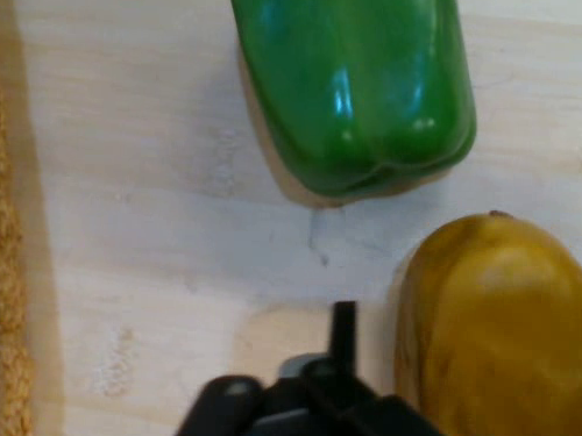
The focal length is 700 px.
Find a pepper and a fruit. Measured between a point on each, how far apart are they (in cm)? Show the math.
Pepper: at (352, 54), depth: about 17.2 cm
Fruit: at (503, 333), depth: about 16.5 cm
Difference in the image plane: about 7.6 cm
Depth difference = 17.2 - 16.5 = 0.7 cm
Total distance = sqrt(difference in the image plane^2 + depth difference^2) = sqrt(7.6^2 + 0.7^2) = 7.6 cm
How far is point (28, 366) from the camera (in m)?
0.22
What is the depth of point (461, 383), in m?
0.16
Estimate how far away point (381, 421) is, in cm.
11.1
